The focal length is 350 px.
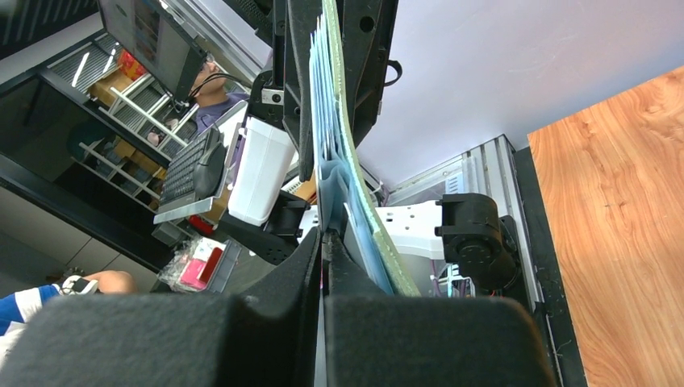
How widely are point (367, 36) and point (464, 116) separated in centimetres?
54.7

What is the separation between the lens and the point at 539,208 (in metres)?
0.536

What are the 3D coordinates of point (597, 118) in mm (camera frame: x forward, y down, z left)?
(549, -117, -413)

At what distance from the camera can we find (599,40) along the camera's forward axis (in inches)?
20.90

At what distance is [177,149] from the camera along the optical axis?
162.25 inches

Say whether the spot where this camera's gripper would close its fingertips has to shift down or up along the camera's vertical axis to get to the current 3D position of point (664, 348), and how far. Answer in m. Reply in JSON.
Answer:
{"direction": "down", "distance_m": 0.131}

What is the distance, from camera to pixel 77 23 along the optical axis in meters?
3.918

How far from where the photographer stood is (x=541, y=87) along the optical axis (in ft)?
1.968

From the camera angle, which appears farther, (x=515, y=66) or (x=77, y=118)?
(x=77, y=118)

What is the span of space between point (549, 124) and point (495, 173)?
141 millimetres

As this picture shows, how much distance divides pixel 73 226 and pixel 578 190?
13.730 ft

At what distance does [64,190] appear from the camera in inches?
137.92

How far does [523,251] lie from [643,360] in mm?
182

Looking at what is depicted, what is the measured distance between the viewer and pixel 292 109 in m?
0.218

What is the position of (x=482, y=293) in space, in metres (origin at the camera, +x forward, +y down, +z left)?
(0.477, 0.140, -0.199)

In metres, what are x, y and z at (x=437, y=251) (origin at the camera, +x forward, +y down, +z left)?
(0.428, 0.075, -0.122)

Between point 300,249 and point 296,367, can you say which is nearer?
point 296,367

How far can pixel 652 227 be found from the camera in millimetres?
400

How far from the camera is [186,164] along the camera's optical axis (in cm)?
69.3

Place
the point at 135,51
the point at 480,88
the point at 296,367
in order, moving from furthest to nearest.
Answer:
the point at 135,51 → the point at 480,88 → the point at 296,367

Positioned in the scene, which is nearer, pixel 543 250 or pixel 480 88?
pixel 543 250

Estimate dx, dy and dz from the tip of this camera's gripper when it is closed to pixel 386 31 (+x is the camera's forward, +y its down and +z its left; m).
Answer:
(0.047, -0.110, -0.033)

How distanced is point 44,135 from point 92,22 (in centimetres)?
144.3

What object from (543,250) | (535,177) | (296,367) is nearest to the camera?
(296,367)

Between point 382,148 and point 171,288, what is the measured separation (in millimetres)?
3336

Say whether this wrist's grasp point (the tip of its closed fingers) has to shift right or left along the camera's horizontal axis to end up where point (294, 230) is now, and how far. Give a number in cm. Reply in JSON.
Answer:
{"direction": "left", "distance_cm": 5.7}

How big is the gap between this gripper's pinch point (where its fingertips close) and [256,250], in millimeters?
356
